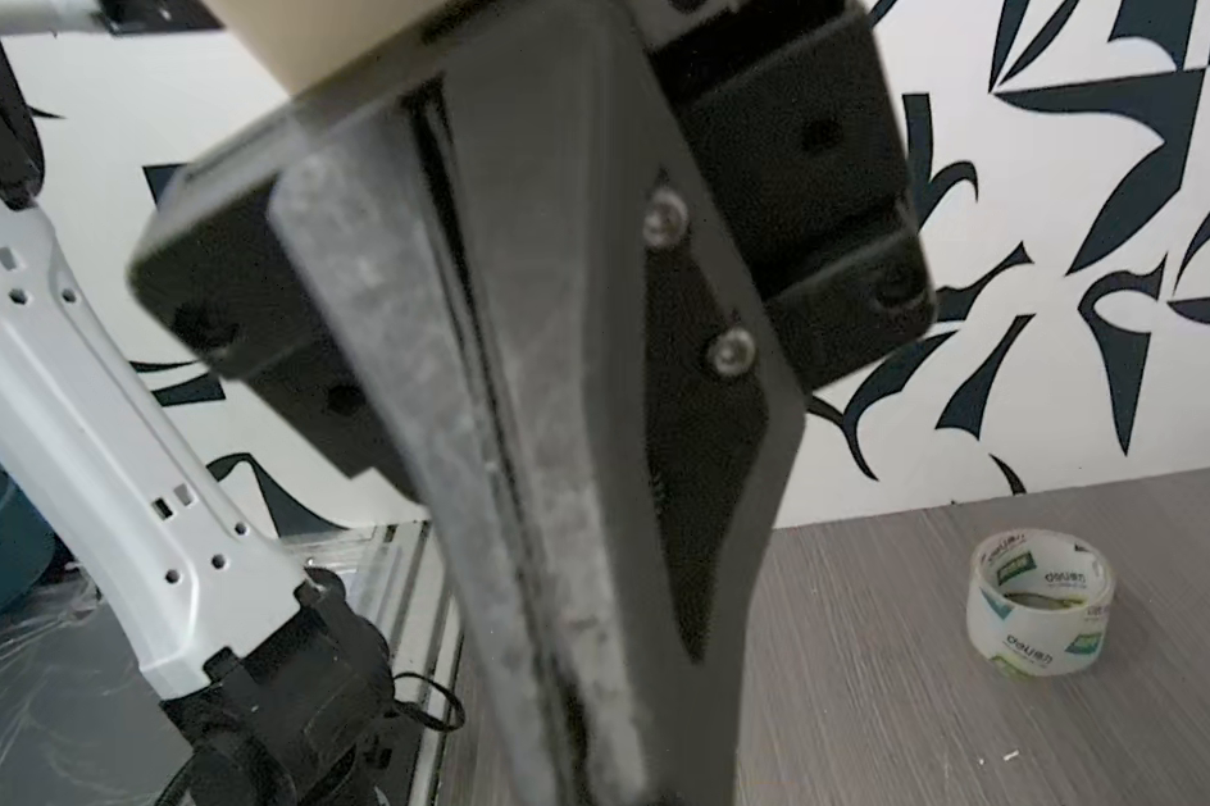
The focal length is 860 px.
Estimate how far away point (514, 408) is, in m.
0.080
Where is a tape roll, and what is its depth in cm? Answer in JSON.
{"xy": [1038, 564], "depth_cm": 59.5}
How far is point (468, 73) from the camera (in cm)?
9.5
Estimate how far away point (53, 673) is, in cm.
60.6
